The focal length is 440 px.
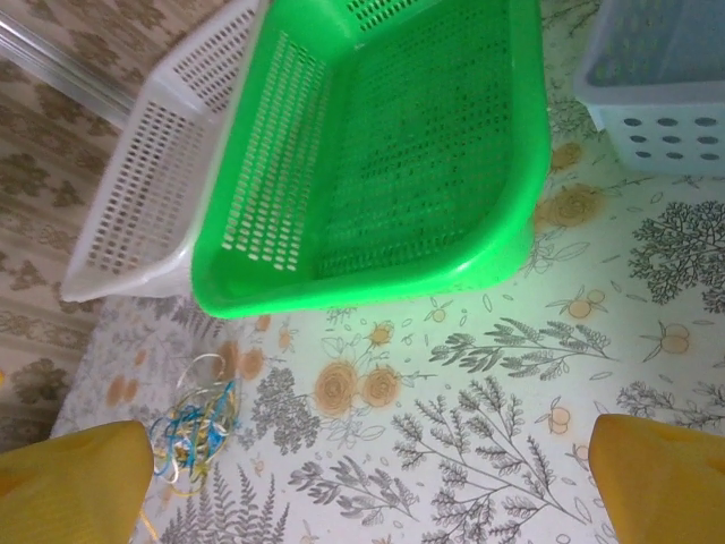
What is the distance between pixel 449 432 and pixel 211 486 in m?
0.23

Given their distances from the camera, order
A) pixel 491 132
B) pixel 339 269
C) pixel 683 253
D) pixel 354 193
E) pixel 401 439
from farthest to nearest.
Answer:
pixel 354 193, pixel 339 269, pixel 491 132, pixel 401 439, pixel 683 253

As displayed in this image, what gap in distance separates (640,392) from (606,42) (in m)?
0.17

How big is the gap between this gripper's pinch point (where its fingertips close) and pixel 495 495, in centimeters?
18.1

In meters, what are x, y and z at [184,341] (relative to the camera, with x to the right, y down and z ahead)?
(-0.201, 0.078, 0.488)

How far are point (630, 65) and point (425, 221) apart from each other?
158 mm

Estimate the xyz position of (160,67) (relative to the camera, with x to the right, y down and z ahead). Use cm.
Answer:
(-26.9, -26.7, 57.2)

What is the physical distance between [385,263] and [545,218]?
0.12 meters

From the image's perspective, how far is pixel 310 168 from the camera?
43.1 centimetres

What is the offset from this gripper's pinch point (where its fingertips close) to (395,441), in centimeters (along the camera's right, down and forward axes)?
(1.8, 7.4, 19.3)

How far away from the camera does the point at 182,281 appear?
0.40 meters

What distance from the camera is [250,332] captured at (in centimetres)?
42.0

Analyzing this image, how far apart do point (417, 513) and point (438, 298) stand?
0.14 m

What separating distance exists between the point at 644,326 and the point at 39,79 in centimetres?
86.8

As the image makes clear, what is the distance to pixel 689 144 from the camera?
21.1 centimetres

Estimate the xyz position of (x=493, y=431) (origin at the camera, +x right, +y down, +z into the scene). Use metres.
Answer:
(0.073, 0.091, 0.252)

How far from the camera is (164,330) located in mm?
523

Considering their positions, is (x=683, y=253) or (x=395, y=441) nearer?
(x=683, y=253)

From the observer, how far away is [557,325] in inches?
9.91

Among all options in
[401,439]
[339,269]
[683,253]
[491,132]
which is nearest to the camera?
[683,253]

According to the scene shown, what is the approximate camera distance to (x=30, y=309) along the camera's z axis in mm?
659

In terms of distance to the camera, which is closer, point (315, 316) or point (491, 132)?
point (491, 132)

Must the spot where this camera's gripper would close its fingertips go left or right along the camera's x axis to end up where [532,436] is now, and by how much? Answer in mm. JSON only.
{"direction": "right", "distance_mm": 89}

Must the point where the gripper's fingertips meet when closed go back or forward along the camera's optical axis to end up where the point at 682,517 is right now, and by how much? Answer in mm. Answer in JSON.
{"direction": "back", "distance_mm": 24}

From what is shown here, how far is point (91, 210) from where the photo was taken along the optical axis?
0.55 meters

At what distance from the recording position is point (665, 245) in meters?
0.23

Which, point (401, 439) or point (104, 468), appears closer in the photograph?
point (104, 468)
